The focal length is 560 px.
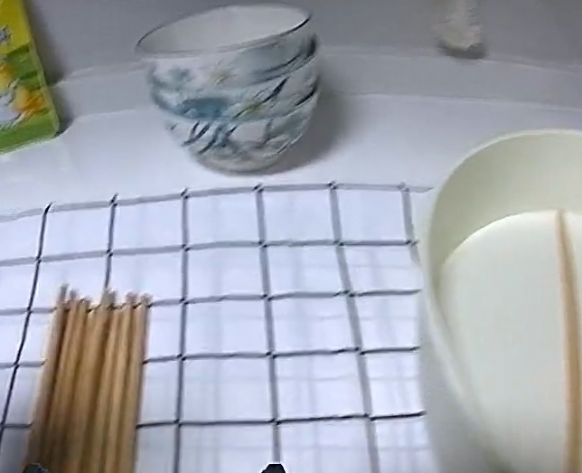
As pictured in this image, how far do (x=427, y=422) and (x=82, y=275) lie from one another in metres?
0.217

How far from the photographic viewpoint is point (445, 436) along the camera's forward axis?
20.9cm

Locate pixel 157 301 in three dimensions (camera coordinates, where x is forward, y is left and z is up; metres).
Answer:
(0.311, 0.076, -0.037)

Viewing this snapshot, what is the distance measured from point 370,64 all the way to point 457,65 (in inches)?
3.26

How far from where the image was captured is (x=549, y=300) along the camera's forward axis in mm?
290

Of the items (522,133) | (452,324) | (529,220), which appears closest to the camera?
(452,324)

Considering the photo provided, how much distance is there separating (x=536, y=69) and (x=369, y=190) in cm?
27.0

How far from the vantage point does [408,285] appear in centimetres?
32.6

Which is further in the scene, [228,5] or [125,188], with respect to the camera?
[228,5]

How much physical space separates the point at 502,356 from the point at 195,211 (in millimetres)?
202

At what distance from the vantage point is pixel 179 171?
40.9 cm

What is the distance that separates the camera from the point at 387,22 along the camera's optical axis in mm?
462

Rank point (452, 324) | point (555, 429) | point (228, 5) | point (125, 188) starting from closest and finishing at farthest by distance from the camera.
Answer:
point (555, 429)
point (452, 324)
point (125, 188)
point (228, 5)

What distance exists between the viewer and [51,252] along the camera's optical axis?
1.089 feet

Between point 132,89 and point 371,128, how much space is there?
0.674 feet

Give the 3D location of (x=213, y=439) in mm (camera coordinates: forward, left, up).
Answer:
(250, 35, -96)

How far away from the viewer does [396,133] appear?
45.2cm

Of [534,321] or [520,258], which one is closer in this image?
[534,321]

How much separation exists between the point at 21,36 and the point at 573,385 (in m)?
0.455

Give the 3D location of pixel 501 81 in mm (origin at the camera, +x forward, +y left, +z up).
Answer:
(495, -206, 153)

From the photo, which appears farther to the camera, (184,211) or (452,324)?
(184,211)

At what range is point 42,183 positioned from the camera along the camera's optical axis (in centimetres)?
40.4

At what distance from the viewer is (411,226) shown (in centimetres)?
35.5
